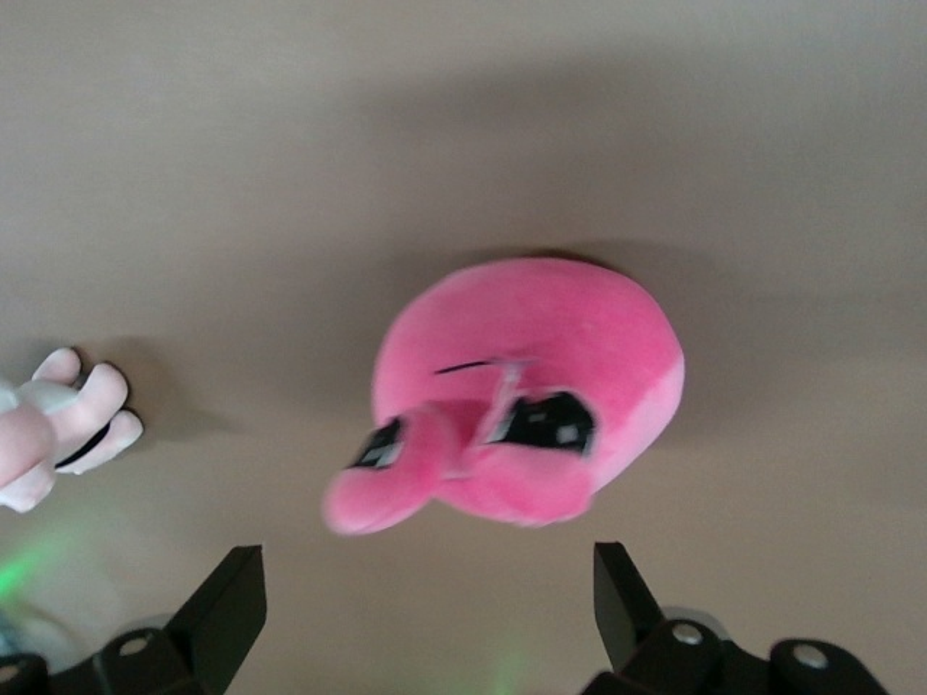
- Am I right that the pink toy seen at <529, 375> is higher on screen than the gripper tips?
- Yes.
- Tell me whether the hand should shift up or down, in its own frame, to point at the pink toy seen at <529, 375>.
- In the gripper's own frame, the vertical direction toward the pink toy seen at <529, 375> is up.
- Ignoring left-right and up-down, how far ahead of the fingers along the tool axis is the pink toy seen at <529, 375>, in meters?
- I'd say 0.09 meters.
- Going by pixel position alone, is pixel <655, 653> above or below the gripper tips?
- Pixel <655, 653> appears below the gripper tips in the image.
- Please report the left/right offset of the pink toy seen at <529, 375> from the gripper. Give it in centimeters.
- 4 centimeters to the right to line up with the pink toy seen at <529, 375>.
